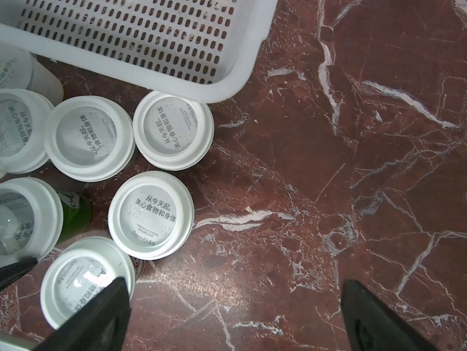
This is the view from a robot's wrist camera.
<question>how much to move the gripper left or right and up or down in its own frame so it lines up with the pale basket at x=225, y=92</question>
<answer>Left: 0.9 centimeters / up: 5.6 centimeters</answer>
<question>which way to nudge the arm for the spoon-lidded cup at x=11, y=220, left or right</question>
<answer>Left</answer>
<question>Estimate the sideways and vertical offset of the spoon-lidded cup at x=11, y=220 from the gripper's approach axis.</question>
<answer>Left: 19.7 centimeters / down: 4.2 centimeters</answer>
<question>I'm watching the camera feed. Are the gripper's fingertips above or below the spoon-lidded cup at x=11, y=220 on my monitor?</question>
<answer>Below</answer>
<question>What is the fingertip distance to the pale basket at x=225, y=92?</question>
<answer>12.8 centimeters</answer>
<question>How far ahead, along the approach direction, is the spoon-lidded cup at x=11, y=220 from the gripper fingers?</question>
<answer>9.1 centimeters</answer>
